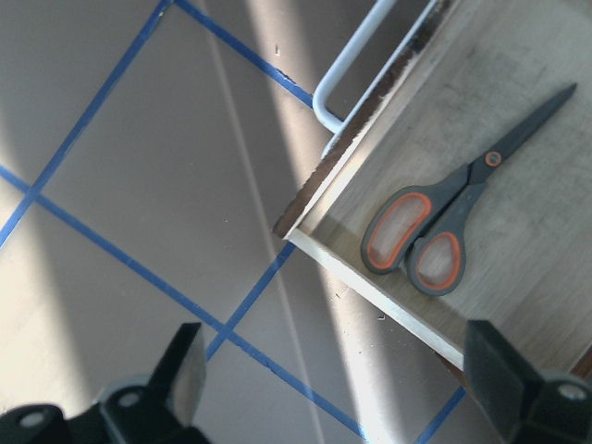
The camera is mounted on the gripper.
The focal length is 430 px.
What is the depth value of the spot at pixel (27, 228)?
Approximately 0.405 m
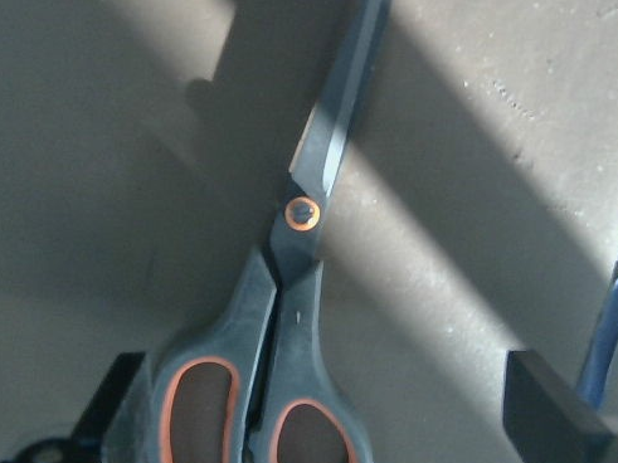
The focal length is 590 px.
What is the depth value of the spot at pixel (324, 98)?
Approximately 0.179 m
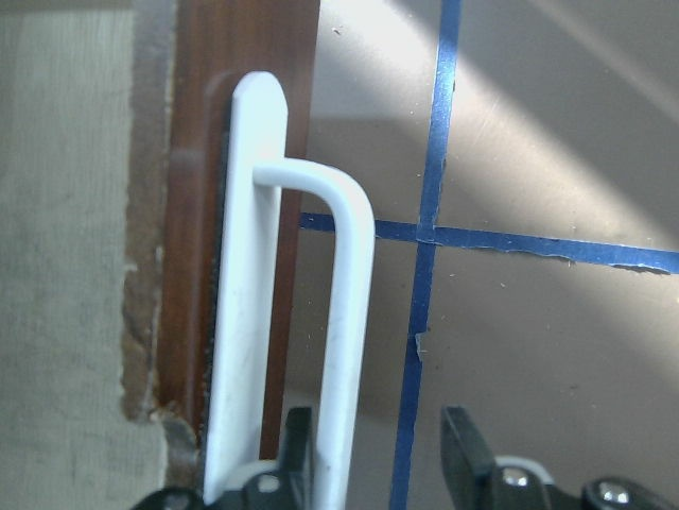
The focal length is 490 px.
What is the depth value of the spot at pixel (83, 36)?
Approximately 0.169 m
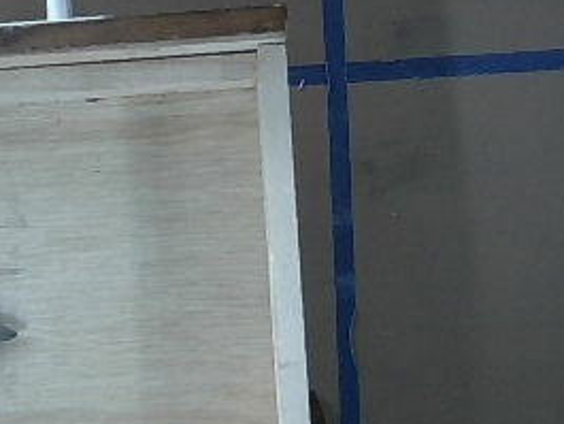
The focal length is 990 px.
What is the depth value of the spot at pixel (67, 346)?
Approximately 0.379 m
